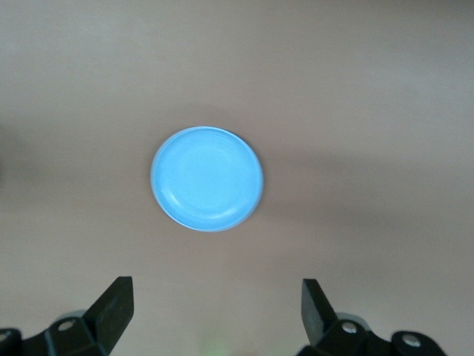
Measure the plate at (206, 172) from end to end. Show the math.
Physical span ≈ 20.2 cm
Edge pixels: (153, 161), (260, 196)
Span in the image = √((260 − 153)² + (196 − 161)²) = 113 px
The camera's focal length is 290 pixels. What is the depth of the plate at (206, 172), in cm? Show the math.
Distance from the camera = focal length × physical span / span in the image = 290 × 20.2 / 113 = 51.8 cm
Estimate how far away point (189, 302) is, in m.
0.625
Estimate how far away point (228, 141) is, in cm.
51.2
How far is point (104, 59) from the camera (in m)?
0.481
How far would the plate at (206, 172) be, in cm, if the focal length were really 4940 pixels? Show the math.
Distance from the camera = focal length × physical span / span in the image = 4940 × 20.2 / 113 = 883.1 cm
